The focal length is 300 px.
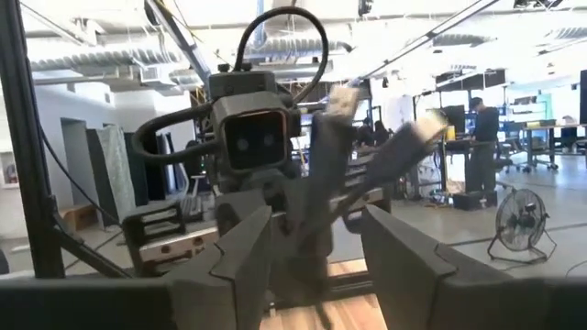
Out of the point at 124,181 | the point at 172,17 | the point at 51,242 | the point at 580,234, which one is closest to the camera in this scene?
the point at 51,242

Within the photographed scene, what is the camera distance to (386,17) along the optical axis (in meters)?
4.501

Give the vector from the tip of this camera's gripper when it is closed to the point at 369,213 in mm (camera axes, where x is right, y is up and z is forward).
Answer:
(16, 3, -9)

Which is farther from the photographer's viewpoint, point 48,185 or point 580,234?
point 580,234

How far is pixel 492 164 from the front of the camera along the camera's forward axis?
4.142m

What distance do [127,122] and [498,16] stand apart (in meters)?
6.312

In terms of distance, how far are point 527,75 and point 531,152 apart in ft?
4.131

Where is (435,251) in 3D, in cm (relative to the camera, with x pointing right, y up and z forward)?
(3.4, -2.0, 7.1)

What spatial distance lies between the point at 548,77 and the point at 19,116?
20.922ft

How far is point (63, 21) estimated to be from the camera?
3.705 m

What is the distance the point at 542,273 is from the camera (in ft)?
7.417

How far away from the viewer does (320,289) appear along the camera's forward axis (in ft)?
0.475

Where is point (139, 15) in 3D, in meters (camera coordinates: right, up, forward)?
(-2.053, 2.057, 3.999)

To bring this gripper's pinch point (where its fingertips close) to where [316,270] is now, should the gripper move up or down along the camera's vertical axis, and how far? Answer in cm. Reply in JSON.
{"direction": "down", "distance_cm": 3.3}

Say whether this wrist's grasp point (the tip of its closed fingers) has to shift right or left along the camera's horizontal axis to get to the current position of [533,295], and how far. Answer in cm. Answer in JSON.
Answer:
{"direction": "right", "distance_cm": 2.4}

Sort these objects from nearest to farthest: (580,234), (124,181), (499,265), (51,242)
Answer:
(51,242) < (499,265) < (580,234) < (124,181)

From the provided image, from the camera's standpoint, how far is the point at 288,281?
0.150 m

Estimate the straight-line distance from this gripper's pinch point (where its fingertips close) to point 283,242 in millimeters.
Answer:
55

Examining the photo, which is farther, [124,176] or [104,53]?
[124,176]

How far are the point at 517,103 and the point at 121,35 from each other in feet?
20.653

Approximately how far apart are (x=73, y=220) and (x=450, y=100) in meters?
6.575

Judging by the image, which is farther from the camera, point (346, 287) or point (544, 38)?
point (544, 38)

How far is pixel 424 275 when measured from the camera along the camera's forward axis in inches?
2.64

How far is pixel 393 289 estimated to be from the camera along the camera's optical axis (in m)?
0.082

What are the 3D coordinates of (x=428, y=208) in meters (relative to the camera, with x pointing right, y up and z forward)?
(2.005, -0.610, 4.321)

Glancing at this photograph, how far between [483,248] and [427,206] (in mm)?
1661

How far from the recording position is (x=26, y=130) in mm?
538
